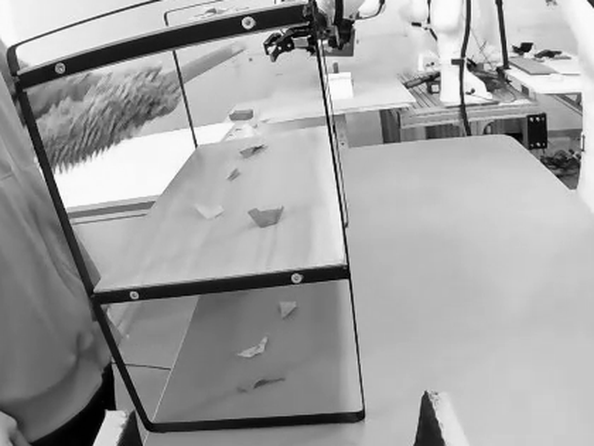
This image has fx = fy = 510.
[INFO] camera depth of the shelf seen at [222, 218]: 47.0 centimeters
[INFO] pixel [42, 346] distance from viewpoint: 58.2 centimeters
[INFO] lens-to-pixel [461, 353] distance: 49.3 centimeters
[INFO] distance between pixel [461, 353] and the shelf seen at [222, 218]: 27.4 centimeters
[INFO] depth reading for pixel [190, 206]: 51.2 centimeters
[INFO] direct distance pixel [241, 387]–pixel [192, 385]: 5.3 centimeters
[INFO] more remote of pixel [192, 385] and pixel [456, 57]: pixel [456, 57]
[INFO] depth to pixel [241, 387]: 48.9 centimeters
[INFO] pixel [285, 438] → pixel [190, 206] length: 24.5 centimeters
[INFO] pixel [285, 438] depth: 42.3 centimeters
